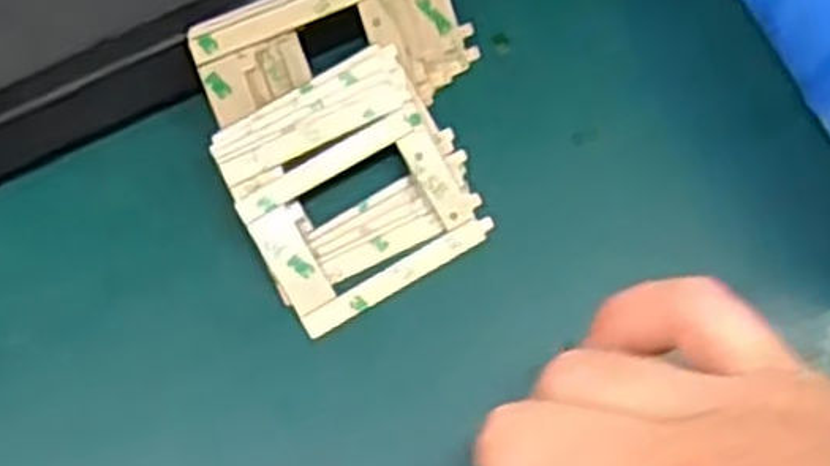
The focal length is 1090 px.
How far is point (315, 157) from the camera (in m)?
0.278
